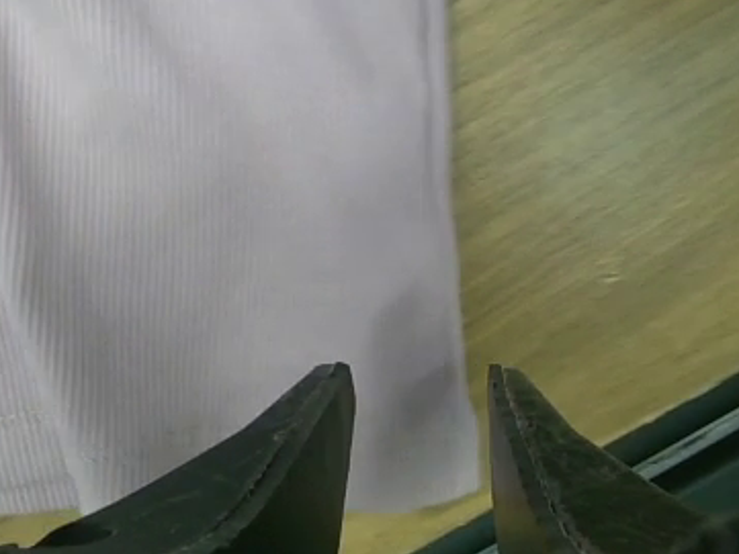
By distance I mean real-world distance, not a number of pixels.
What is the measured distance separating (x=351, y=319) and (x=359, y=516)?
0.051 m

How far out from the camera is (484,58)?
0.539ft

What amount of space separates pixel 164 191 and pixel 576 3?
93 mm

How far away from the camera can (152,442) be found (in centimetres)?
18.6

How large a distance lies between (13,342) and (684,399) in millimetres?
154

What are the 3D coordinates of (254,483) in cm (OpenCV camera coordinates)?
(-1.3, 2.4, 9.2)

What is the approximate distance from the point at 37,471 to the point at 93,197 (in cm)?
6.3

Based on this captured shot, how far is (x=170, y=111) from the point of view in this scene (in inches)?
6.55

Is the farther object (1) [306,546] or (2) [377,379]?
(2) [377,379]

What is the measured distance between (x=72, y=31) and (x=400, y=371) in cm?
9.7

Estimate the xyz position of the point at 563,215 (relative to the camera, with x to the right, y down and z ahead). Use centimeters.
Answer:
(4.3, -1.4, 17.4)

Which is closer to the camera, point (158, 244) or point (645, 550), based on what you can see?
point (645, 550)

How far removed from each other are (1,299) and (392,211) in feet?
0.278

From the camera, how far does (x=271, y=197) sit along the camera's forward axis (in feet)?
0.563

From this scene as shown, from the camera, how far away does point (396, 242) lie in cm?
17.5

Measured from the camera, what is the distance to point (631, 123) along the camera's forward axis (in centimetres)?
16.8

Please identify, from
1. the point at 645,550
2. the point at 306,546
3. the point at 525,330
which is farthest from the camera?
the point at 525,330

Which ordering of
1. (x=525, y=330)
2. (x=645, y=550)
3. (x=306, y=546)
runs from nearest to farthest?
(x=645, y=550) → (x=306, y=546) → (x=525, y=330)

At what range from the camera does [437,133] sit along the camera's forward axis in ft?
0.552

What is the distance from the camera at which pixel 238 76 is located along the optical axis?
16.5cm

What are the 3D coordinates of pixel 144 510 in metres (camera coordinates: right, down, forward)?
(-0.023, 0.024, 0.084)

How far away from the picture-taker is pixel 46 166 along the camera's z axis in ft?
0.554

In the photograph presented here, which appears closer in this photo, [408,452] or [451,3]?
[451,3]
